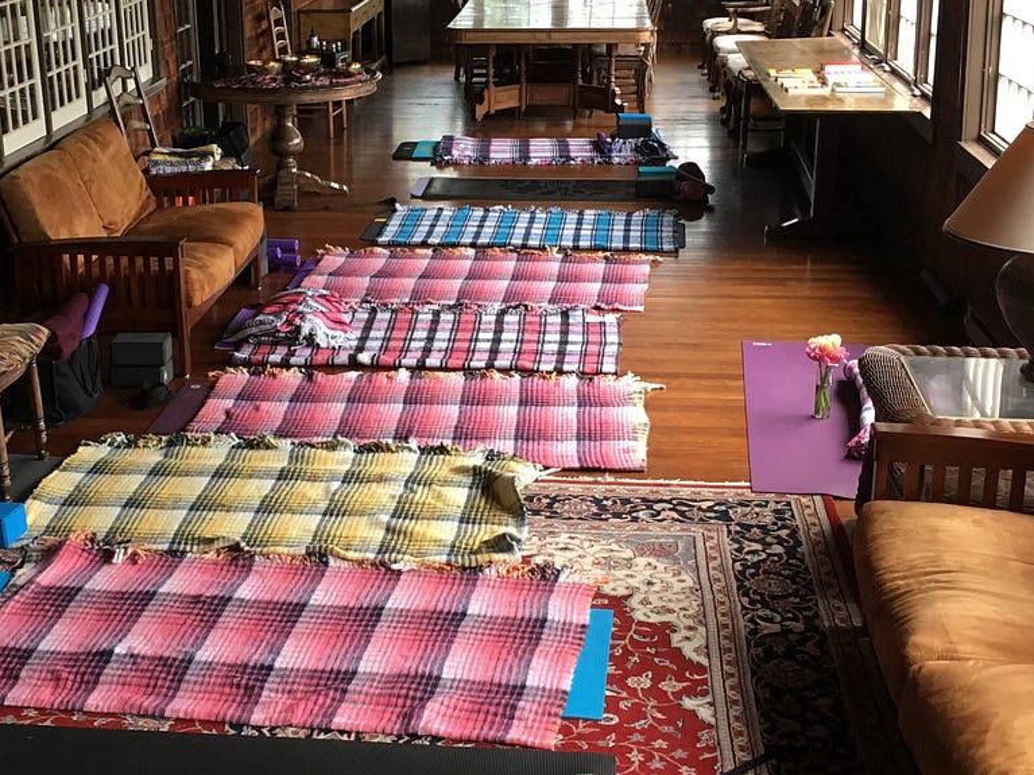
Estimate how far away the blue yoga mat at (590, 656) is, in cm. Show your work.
Opposite edges: (610, 609), (580, 719)
Physical span ≈ 28.4 cm
Span in pixels = √((610 − 580)² + (719 − 609)²) = 114 px
Focal length ≈ 1560 px
Distance from the camera = focal length × physical span ÷ span in pixels = 1560 × 28.4 ÷ 114 = 388.6 cm
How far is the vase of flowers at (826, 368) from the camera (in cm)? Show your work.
Opposite edges: (818, 334), (828, 417)
Physical span ≈ 29.1 cm
Span in pixels = √((828 − 818)² + (417 − 334)²) = 84 px
Distance from the camera = focal length × physical span ÷ span in pixels = 1560 × 29.1 ÷ 84 = 540.4 cm
